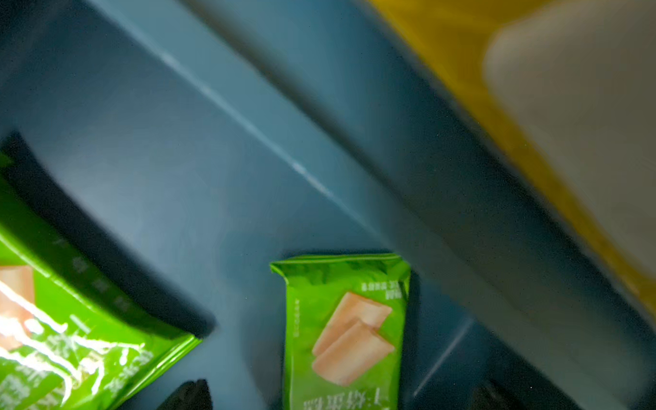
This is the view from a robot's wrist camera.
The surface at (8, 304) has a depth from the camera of 98mm.
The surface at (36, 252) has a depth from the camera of 97mm.
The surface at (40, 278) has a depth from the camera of 98mm.
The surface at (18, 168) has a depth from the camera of 100mm.
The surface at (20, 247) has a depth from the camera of 95mm.
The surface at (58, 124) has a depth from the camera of 98mm.
